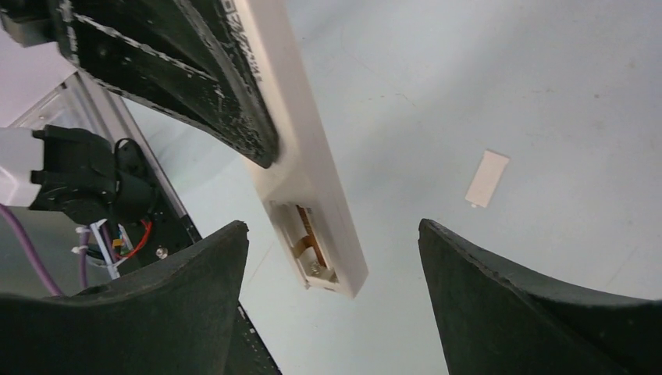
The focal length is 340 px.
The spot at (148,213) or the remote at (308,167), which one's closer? the remote at (308,167)
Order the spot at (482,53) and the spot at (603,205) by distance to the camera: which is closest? the spot at (603,205)
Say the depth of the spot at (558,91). 14.7 inches
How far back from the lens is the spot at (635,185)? 13.0 inches
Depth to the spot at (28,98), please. 22.5 inches
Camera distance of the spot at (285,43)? 4.7 inches
